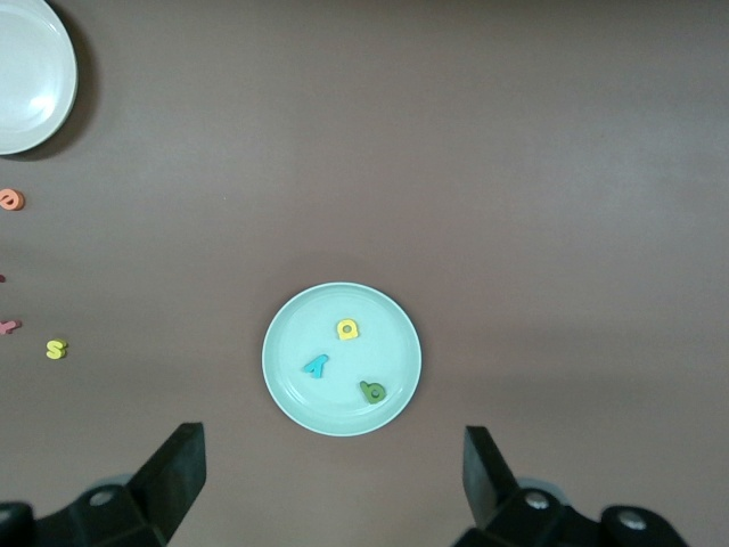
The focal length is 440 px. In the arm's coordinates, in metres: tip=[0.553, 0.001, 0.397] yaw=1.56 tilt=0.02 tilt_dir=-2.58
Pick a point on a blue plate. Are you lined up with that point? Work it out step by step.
Blue plate: at (340, 378)
Going straight down, the gripper lands at: (359, 293)
Gap right in the image ≈ -0.027 m
Gap up in the image ≈ -0.113 m
Image right, in the arm's axes = (cos(yaw), sin(yaw)) = (cos(1.56), sin(1.56)) = (0.011, 1.000)
Image up, in the arm's axes = (-sin(yaw), cos(yaw)) = (-1.000, 0.011)
Move = gap right × image right + gap up × image up = -0.027 × (0.011, 1.000) + (-0.113) × (-1.000, 0.011) = (0.113, -0.028) m
Target = tip + move = (0.553, 0.001) + (0.113, -0.028) = (0.666, -0.027) m
Distance to move = √(0.113² + (-0.028)²) = 0.116 m
Lined up (within 0.02 m)? 0.116 ≥ 0.02, so no
